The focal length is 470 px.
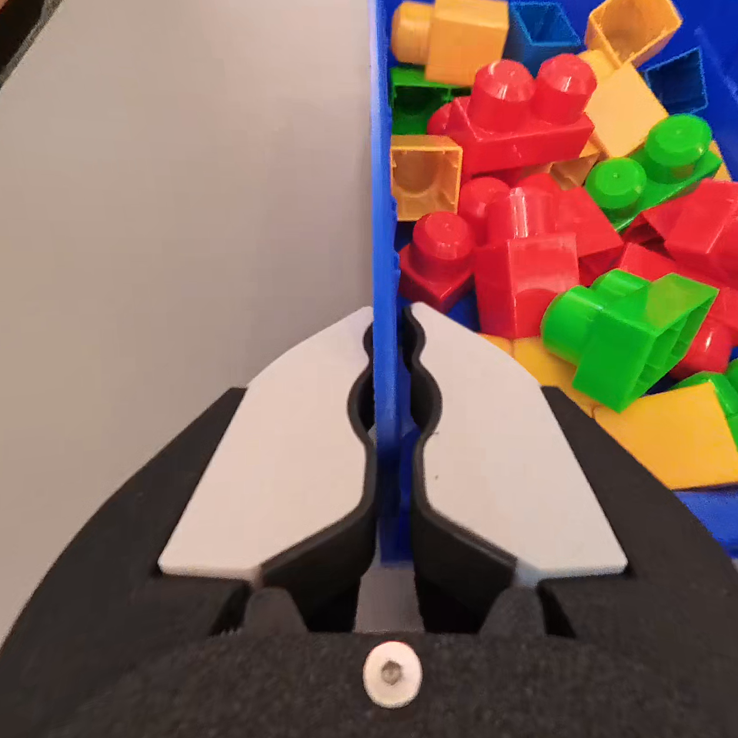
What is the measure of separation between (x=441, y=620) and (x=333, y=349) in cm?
11.7

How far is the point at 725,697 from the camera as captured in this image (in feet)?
0.16

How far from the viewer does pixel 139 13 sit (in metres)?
0.31

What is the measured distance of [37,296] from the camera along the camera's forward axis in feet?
0.72

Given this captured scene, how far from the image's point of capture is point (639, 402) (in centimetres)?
15.8

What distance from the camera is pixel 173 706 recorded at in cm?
5.0

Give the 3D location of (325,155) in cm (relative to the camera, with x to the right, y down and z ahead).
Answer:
(-2.3, -12.3, 26.7)

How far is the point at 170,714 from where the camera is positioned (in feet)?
0.16

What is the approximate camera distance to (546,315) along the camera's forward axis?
0.533 ft

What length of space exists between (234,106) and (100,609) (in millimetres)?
291

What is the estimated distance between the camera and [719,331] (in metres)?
0.19

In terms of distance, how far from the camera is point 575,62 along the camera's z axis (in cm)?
19.7

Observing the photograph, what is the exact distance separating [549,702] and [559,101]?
0.23 metres

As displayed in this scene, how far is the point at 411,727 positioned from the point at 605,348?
0.423 feet

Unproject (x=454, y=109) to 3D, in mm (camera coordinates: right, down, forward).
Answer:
(40, -120, 210)

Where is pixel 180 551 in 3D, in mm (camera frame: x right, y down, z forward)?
(-25, 24, 68)
